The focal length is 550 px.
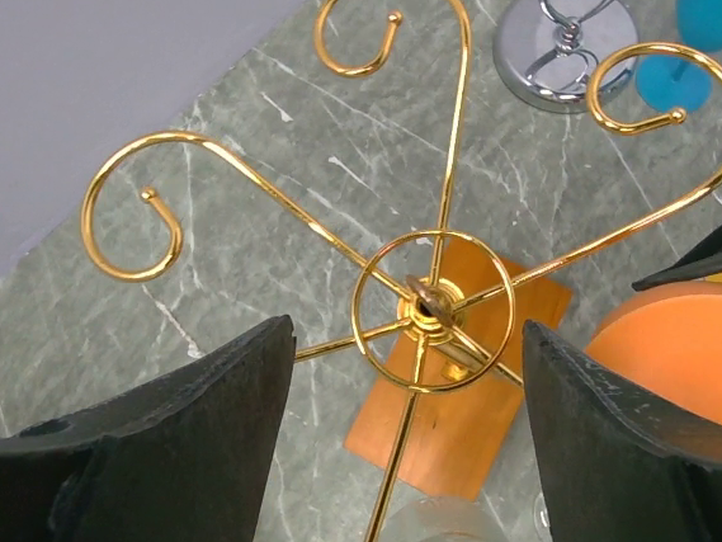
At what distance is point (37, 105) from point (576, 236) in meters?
0.492

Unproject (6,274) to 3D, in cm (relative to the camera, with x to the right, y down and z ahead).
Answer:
(-35.3, 0.4, 59.5)

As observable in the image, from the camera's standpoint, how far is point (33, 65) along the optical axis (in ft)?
1.560

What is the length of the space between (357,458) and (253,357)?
39.9 centimetres

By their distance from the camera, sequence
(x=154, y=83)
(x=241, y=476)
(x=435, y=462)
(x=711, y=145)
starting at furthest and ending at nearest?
1. (x=154, y=83)
2. (x=711, y=145)
3. (x=435, y=462)
4. (x=241, y=476)

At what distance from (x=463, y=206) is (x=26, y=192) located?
41.4cm

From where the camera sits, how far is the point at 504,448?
1.533 ft

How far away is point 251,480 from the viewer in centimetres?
11.9

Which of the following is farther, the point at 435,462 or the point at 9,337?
the point at 9,337

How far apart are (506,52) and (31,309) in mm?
539

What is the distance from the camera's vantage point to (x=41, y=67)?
1.577 feet

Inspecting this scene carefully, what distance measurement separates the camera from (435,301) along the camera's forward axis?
0.577 feet

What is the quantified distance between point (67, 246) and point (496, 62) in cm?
47.7

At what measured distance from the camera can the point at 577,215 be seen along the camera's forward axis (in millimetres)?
504

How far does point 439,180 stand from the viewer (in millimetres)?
536

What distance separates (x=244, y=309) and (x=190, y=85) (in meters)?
0.246

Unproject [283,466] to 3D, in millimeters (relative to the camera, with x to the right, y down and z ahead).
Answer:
(-67, 174, 499)

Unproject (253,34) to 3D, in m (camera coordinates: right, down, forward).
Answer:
(-0.114, -0.254, 0.603)

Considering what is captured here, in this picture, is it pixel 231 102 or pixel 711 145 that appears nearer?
pixel 711 145

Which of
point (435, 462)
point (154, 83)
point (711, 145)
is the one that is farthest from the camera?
point (154, 83)

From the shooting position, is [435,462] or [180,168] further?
[180,168]

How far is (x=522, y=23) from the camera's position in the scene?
542mm

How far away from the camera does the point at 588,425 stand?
0.084 m
